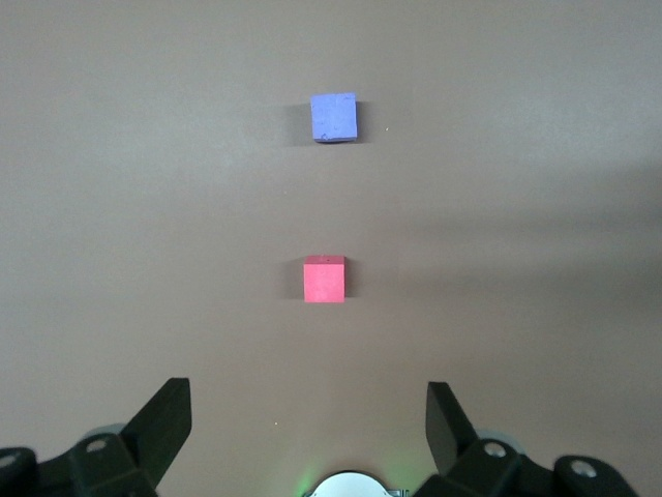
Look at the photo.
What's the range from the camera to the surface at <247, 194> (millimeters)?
632
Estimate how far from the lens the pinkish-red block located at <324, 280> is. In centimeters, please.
59.9
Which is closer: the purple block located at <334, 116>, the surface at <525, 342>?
purple block located at <334, 116>
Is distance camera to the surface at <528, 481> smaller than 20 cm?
Yes.
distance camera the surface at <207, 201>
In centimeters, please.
63.5
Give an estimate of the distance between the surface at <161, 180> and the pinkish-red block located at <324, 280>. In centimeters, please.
30.2
